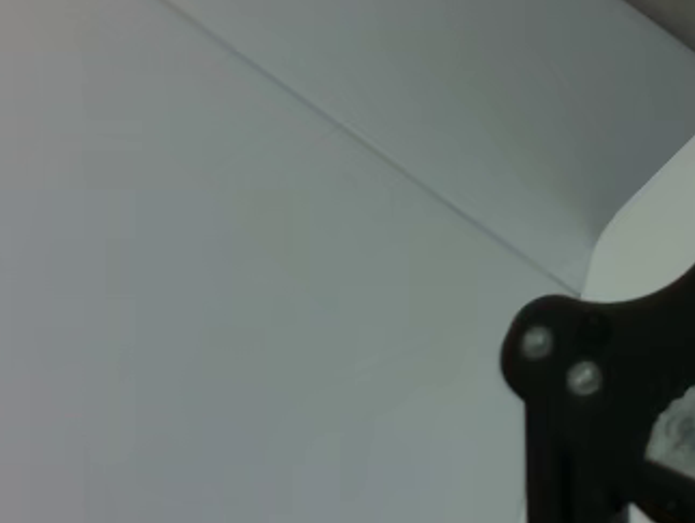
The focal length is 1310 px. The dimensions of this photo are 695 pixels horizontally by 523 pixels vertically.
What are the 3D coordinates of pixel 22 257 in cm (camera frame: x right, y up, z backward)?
(-14.3, 0.2, -57.7)

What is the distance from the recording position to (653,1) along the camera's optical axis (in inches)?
46.86

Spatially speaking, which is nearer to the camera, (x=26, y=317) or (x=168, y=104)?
(x=26, y=317)

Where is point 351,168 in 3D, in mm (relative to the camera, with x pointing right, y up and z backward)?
(3, 54, -769)

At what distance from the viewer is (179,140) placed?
69.3 centimetres

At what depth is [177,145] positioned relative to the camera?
2.260 ft

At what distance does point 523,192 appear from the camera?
87.7 centimetres

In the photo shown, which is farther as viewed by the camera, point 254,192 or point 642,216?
point 642,216

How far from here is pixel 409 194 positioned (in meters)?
0.79

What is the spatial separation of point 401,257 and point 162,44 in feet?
0.59

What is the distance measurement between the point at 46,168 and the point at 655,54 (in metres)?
0.66

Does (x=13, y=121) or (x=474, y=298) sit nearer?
(x=13, y=121)

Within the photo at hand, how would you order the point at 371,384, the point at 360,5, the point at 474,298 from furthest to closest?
the point at 360,5 → the point at 474,298 → the point at 371,384

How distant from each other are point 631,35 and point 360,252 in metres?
0.50

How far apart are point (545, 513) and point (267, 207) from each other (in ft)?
1.64

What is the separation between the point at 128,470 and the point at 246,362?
0.10 metres

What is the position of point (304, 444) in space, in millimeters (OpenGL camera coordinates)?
(-20, -85, -605)

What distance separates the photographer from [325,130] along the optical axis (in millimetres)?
780

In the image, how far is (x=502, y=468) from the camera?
0.68 m

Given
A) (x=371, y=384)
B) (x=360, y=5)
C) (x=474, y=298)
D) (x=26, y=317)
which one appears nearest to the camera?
(x=26, y=317)

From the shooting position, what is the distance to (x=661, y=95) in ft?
3.56

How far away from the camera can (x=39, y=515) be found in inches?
19.91

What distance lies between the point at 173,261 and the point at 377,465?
0.456 feet
